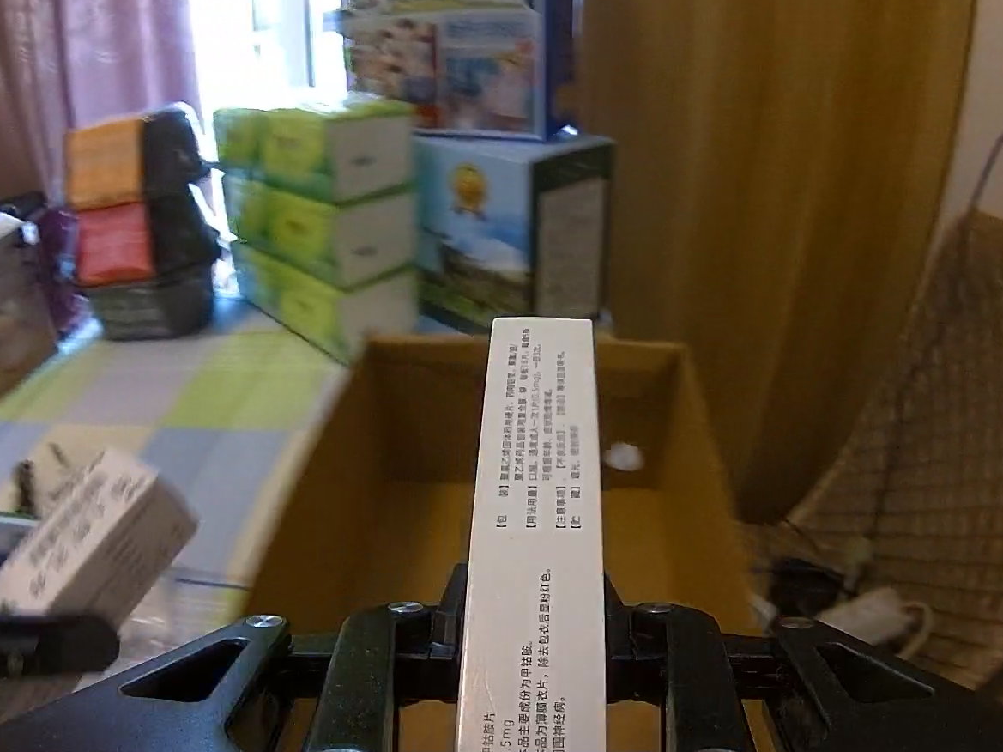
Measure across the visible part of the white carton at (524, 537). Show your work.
Real size ≈ 2.2 cm
Opposite edges: (471, 537), (601, 537)
Apparent size = 601 - 471 = 130 px
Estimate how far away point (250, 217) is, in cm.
63.8
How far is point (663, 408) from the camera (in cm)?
43.8
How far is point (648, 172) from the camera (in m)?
0.692
